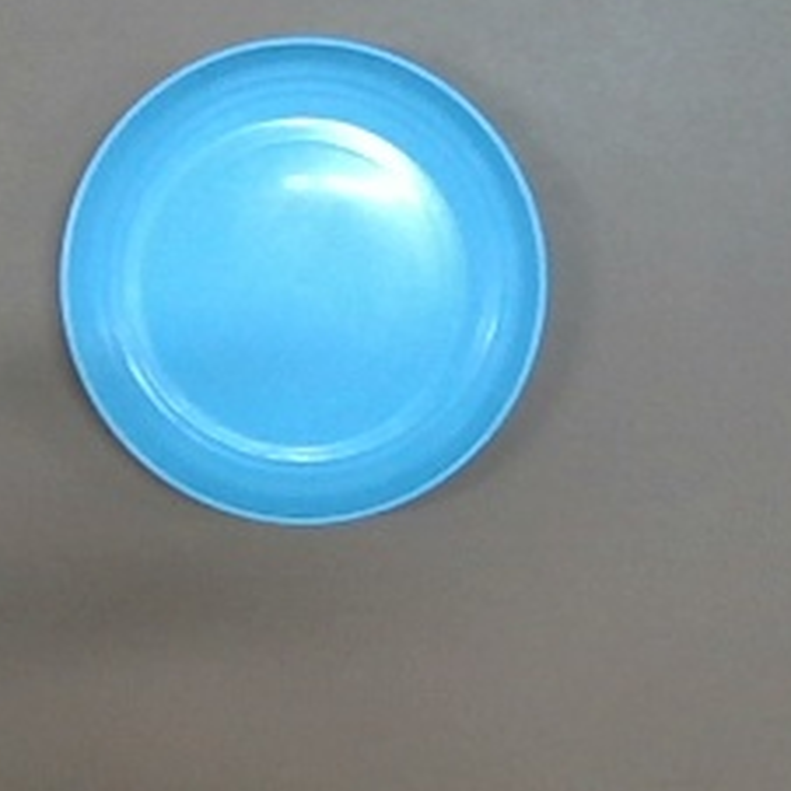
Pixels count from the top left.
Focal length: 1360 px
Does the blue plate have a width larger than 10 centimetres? Yes.
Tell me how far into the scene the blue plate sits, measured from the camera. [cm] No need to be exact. 57 centimetres.
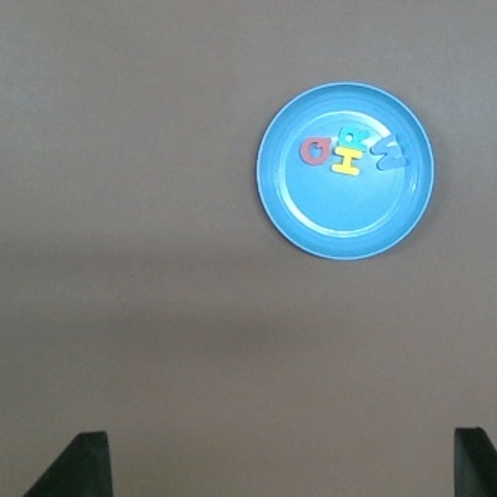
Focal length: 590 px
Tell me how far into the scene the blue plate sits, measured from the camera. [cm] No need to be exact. 68 centimetres.
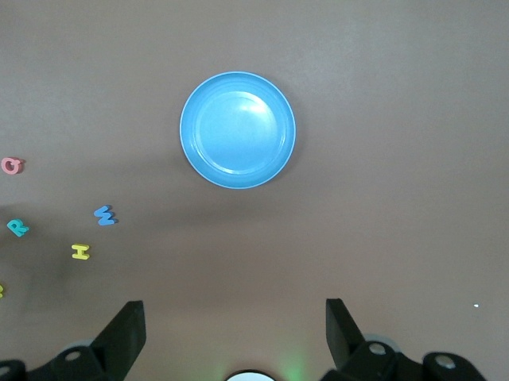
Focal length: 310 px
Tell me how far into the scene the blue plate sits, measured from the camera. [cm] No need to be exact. 54 centimetres.
